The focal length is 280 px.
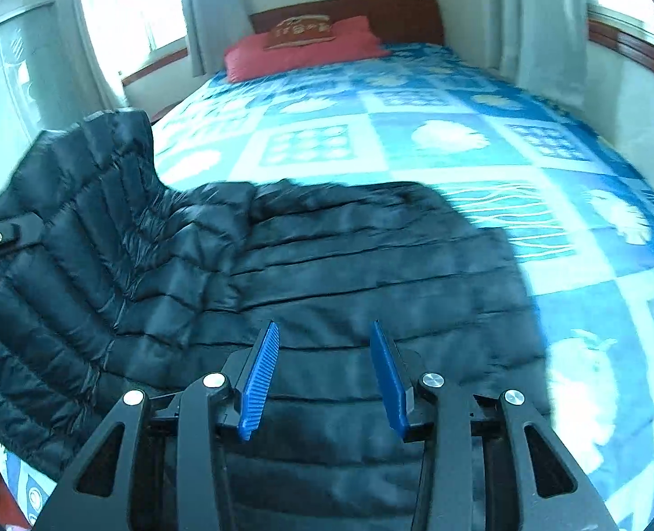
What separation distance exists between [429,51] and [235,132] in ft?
4.064

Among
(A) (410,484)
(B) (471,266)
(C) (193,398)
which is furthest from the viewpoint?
(B) (471,266)

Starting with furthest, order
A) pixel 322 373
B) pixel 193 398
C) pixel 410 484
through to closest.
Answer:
pixel 322 373, pixel 410 484, pixel 193 398

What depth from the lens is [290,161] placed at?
0.416m

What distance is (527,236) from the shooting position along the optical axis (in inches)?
9.71

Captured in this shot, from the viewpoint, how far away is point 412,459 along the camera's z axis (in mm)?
130

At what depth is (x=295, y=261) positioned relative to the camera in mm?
244

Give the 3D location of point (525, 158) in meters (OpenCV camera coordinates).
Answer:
(0.326, -0.174, 0.345)

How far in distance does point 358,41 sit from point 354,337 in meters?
1.408

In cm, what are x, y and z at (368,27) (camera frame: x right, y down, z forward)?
(22.6, -128.3, 107.2)

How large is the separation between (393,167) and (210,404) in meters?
0.371

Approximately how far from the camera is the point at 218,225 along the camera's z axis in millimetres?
278

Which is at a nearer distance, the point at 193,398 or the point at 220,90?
the point at 193,398

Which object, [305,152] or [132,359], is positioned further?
[305,152]

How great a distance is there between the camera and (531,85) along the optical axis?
44.2 cm

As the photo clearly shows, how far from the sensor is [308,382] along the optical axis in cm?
17.4

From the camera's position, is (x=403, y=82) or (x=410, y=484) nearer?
(x=410, y=484)

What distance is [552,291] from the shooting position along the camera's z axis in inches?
7.89

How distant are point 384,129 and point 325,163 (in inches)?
5.99

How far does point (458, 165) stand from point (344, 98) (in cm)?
39.6

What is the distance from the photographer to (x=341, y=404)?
6.34 inches

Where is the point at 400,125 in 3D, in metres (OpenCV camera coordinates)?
(0.138, -0.260, 0.457)

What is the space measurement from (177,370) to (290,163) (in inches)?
13.18
